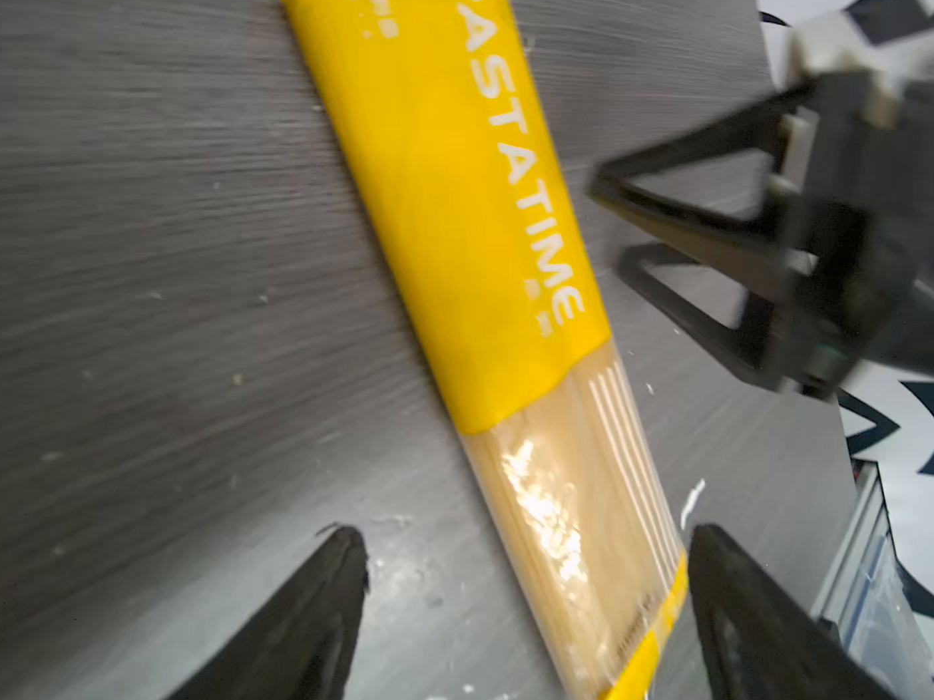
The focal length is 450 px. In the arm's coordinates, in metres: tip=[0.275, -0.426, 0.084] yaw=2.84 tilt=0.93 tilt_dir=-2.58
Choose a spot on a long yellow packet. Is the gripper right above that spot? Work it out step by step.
Long yellow packet: at (412, 48)
Where the gripper would land: (379, 498)
Gap right in the image ~ -0.010 m (as if seen from straight overhead; perspective puts the point's pixel right of the landing spot)
Gap up in the image ~ 0.132 m
Image right, in the arm's axes = (cos(yaw), sin(yaw)) = (cos(2.84), sin(2.84)) = (-0.955, 0.297)
Image up, in the arm's axes = (-sin(yaw), cos(yaw)) = (-0.297, -0.955)
Move = gap right * image right + gap up * image up = -0.010 * (-0.955, 0.297) + 0.132 * (-0.297, -0.955) = (-0.030, -0.129) m
Target = tip + move = (0.275, -0.426) + (-0.030, -0.129) = (0.245, -0.555) m
Distance to move = sqrt((-0.030)**2 + (-0.129)**2) = 0.132 m
Lined up (within 0.02 m)? 0.132 >= 0.02, so no
